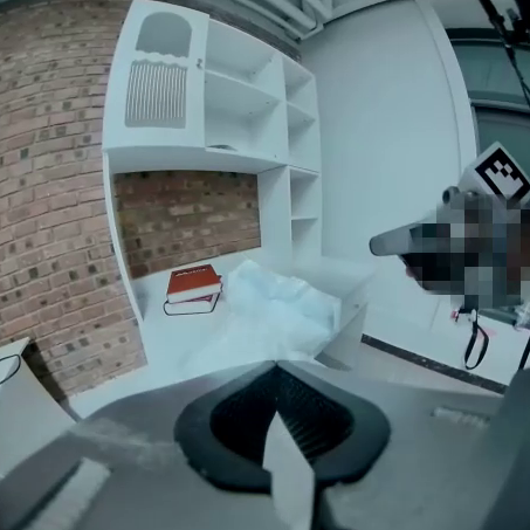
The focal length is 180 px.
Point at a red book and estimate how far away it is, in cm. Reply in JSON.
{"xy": [193, 282], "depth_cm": 55.6}
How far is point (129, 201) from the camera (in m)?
0.595
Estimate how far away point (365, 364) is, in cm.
114.4
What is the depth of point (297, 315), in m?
0.121
